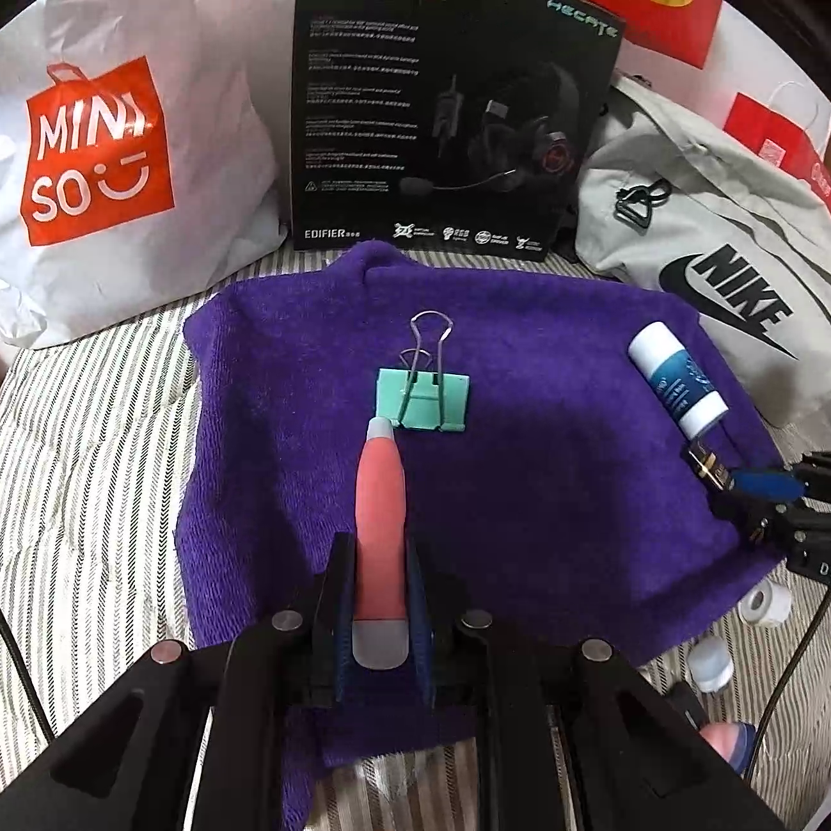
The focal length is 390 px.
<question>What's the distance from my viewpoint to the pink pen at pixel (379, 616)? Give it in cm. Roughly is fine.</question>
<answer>Close to 10 cm.</answer>
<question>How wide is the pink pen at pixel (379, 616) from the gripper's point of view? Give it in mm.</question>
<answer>Approximately 14 mm.</answer>
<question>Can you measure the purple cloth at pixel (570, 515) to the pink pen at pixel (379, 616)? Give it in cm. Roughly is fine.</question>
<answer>Straight line: 11 cm.</answer>
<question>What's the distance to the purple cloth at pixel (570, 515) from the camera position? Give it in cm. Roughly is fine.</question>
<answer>It's about 17 cm away.</answer>
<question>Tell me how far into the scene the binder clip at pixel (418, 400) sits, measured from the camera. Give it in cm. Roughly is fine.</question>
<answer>The camera is 18 cm from the binder clip at pixel (418, 400).</answer>
